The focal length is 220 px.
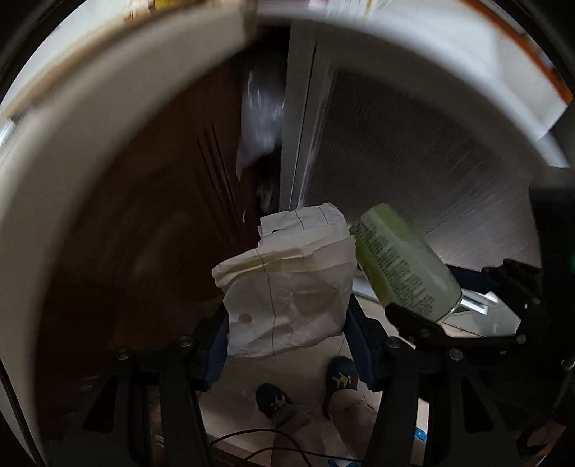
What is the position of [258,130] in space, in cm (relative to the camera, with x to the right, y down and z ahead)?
(-2.7, -10.9, 19.5)

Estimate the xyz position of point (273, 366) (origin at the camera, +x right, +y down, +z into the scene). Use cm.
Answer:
(-4.6, 41.5, 65.7)

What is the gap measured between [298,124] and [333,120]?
0.04 m

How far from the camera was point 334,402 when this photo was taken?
0.56 metres

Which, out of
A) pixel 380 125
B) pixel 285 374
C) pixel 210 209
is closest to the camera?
pixel 380 125

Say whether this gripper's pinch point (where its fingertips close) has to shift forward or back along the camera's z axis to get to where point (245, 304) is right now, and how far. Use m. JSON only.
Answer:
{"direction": "back", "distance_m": 0.036}

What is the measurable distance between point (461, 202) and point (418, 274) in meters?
0.16

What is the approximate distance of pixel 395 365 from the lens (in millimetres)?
61

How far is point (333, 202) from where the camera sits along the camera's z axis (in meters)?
0.34

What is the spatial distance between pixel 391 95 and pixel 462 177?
0.399 ft

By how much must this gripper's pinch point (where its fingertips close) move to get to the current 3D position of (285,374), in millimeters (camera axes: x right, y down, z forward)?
(-7, 409, 519)

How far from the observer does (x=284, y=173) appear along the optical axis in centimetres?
29.3

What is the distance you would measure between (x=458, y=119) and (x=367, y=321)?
0.18m

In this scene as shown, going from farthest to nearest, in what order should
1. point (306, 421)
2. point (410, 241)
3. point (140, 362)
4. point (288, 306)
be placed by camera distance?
point (306, 421), point (410, 241), point (288, 306), point (140, 362)

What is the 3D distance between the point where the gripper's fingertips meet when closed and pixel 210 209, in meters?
0.14

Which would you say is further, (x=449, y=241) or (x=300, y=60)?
(x=449, y=241)

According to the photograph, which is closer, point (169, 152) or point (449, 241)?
point (169, 152)

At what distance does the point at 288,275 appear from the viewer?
0.295 feet

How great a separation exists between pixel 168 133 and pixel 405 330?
7.65 inches

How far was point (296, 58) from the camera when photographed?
0.434 feet

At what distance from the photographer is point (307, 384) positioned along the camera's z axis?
641 millimetres

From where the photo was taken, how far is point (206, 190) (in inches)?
7.71

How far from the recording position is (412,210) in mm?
273

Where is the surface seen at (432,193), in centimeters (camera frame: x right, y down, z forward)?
(17.8, -6.0, 22.7)

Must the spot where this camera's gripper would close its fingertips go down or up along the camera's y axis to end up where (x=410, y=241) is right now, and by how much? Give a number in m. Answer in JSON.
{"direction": "up", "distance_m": 0.035}
